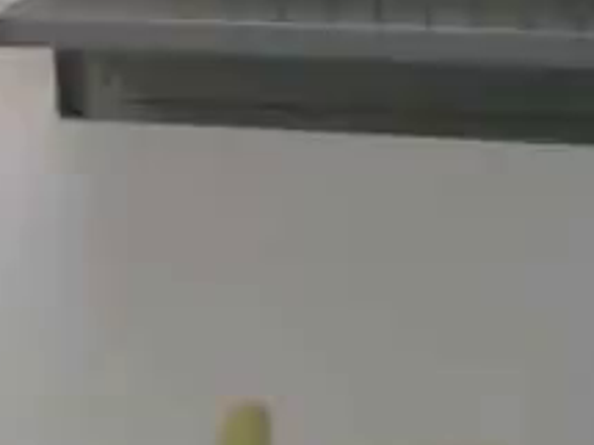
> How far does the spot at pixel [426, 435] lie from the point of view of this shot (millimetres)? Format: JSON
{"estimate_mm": 298}
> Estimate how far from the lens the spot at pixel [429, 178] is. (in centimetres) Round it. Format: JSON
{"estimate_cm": 50}
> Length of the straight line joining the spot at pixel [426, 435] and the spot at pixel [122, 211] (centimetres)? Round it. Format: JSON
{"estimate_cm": 22}
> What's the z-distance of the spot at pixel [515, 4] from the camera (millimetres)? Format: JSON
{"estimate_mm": 1173}
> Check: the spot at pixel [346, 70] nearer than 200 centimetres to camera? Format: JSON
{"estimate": true}
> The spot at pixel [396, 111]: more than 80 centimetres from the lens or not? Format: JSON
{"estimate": true}
